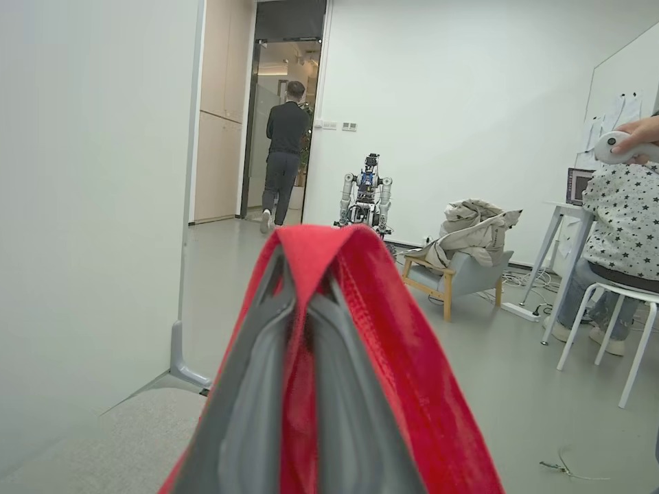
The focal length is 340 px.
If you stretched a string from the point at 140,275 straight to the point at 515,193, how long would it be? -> It's about 3693 mm.
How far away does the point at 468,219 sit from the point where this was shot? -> Approximately 2492 mm.
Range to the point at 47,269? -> The point at 47,269 sits about 618 mm away.
